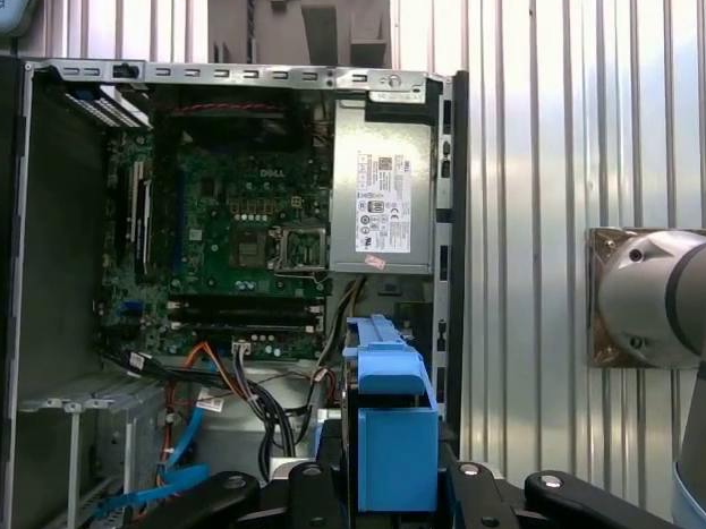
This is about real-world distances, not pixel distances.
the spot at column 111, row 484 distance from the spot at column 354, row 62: 21 inches
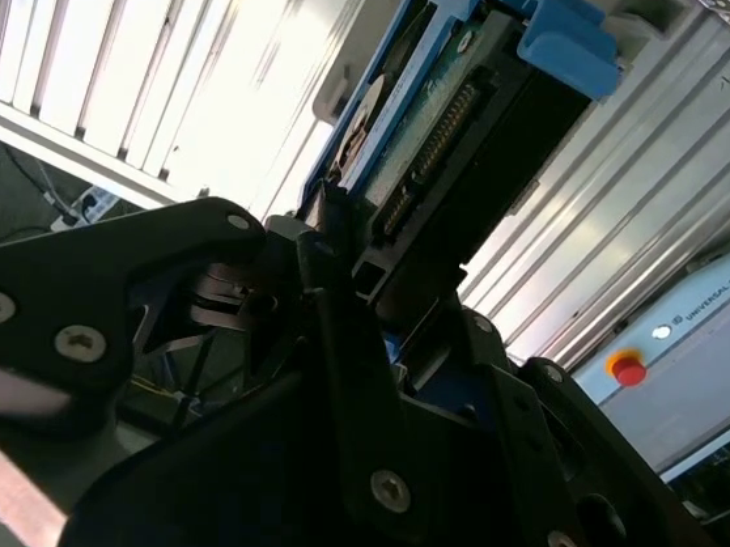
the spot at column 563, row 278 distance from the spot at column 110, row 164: 18 inches
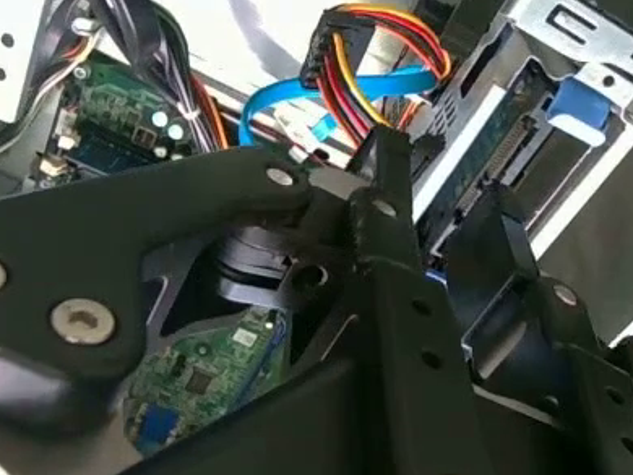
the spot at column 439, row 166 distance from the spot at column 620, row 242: 4 inches
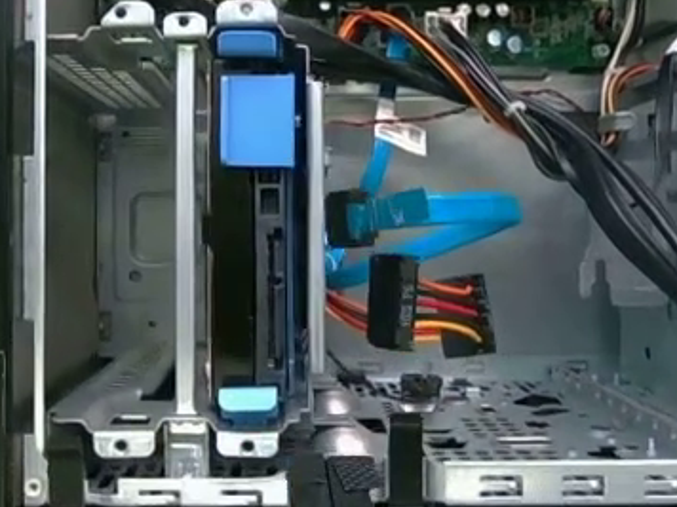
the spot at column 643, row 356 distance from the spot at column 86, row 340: 10 inches
